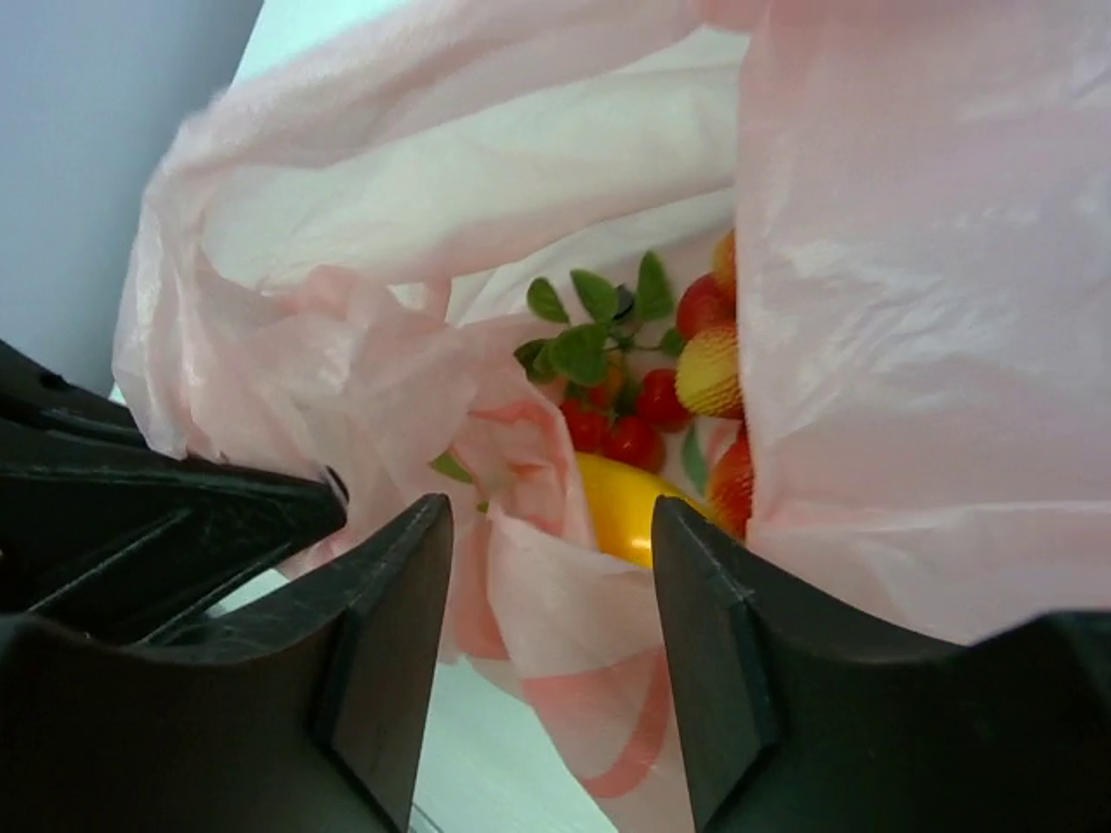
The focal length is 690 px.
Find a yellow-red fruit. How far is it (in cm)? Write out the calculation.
Pixel: (707, 382)
Edges: (709, 328), (709, 415)
Size in pixels = 415 - 328 = 87 px
Actual size ≈ 3.0 cm
Distance = focal length · actual size / size in pixels = 690 · 3.0 / 87 = 23.8 cm
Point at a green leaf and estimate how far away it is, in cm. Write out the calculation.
Pixel: (596, 294)
Edges: (586, 271), (611, 321)
Size in pixels = √((611 - 586)² + (321 - 271)²) = 56 px
Actual size ≈ 2.3 cm
Distance = focal length · actual size / size in pixels = 690 · 2.3 / 56 = 28.3 cm
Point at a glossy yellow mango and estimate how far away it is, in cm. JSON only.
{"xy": [622, 493], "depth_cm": 25.7}
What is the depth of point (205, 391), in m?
0.166
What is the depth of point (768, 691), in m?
0.067
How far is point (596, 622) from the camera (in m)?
0.171
